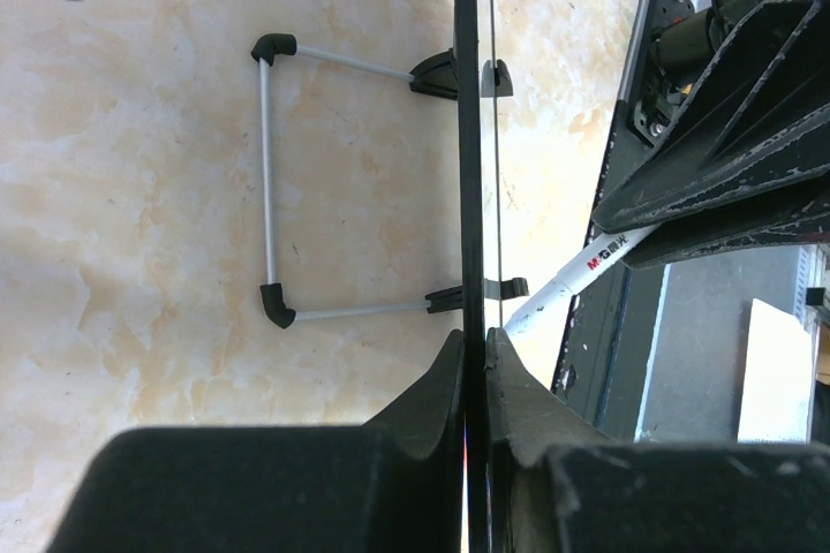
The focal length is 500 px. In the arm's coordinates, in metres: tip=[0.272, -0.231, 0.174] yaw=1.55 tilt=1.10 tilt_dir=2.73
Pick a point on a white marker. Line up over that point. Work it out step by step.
White marker: pixel (611, 247)
Spot straight below the gripper: (304, 333)
Offset right in the picture: about 0.037 m
Offset up in the picture: about 0.030 m
Picture right, in the arm's axes = (cos(yaw), sin(yaw)) = (cos(1.55), sin(1.55)) = (0.021, 1.000)
Picture up, in the arm's axes = (-sin(yaw), cos(yaw)) = (-1.000, 0.021)
Move = offset right * picture right + offset up * picture up = 0.037 * (0.021, 1.000) + 0.030 * (-1.000, 0.021) = (-0.029, 0.038) m
Target = tip + move = (0.272, -0.231) + (-0.029, 0.038) = (0.243, -0.193) m
Distance to move = sqrt((-0.029)^2 + 0.038^2) = 0.048 m
Lined up before moving (within 0.02 m)? 0.048 >= 0.02, so no
